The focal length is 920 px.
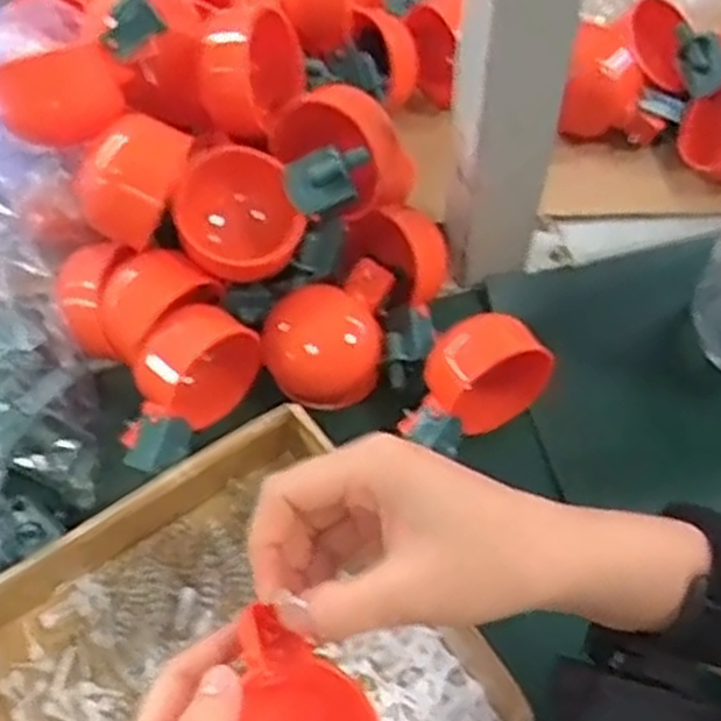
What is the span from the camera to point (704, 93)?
0.578 m

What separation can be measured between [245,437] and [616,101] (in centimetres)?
30.9

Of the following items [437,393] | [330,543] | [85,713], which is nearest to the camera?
[330,543]

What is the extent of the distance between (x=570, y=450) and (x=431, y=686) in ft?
0.582

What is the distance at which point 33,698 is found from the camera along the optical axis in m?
0.405

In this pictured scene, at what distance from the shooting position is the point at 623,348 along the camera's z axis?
52.0 centimetres

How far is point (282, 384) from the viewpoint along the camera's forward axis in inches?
19.48

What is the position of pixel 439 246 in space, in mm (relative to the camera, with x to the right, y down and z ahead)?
(44, -61, 513)

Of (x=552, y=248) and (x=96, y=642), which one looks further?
(x=552, y=248)

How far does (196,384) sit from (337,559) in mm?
171

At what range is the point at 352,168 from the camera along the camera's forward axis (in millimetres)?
471

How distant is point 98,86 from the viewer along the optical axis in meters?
0.464

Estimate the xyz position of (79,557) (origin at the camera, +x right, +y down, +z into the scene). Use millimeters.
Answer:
(-135, 95, 441)

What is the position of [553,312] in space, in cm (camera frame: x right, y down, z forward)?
(11.1, -2.7, 52.8)

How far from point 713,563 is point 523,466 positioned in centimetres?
17.3

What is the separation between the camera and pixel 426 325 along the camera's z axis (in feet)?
1.638

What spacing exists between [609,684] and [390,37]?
42.1 cm

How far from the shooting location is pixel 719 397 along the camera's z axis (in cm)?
50.5

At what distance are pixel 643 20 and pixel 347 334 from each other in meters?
0.297

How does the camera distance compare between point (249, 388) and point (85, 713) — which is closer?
point (85, 713)

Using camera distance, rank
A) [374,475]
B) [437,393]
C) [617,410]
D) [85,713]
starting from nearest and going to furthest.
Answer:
[374,475] < [85,713] < [437,393] < [617,410]

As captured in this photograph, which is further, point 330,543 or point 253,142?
point 253,142

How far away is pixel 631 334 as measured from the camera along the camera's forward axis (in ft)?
1.698
